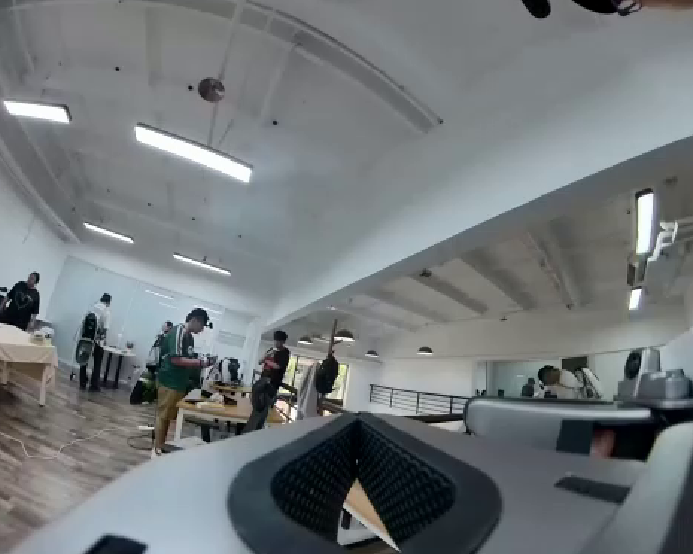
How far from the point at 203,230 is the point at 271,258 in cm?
164.5

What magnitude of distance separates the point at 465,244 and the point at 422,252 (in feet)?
0.929

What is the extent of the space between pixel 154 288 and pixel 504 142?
623.2cm

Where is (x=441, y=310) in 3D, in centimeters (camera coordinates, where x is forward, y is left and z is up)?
(654.0, -296.2, -100.5)

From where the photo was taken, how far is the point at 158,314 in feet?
13.638

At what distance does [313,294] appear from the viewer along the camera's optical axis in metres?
3.006

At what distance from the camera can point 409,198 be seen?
177.6cm

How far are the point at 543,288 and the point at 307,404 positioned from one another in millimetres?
5723

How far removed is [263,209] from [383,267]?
9.177 feet

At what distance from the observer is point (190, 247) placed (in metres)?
4.905

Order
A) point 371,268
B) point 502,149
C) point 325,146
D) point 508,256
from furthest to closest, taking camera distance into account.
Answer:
point 508,256 → point 325,146 → point 371,268 → point 502,149

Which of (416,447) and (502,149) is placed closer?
(416,447)

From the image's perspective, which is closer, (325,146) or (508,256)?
(325,146)

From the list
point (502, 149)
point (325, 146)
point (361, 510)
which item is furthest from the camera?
point (325, 146)

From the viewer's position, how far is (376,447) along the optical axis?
7.0cm

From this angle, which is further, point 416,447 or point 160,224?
point 160,224

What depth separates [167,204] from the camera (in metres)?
3.679

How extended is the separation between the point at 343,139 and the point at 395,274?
65.42 inches

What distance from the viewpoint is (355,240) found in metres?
2.369

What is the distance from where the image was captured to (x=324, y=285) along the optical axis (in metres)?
2.740

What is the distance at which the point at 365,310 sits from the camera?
6.373 m

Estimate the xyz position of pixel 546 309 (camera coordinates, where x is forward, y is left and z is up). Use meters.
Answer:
(4.785, -5.415, -0.732)

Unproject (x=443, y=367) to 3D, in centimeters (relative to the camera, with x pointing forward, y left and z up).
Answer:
(631.3, -305.9, -280.3)
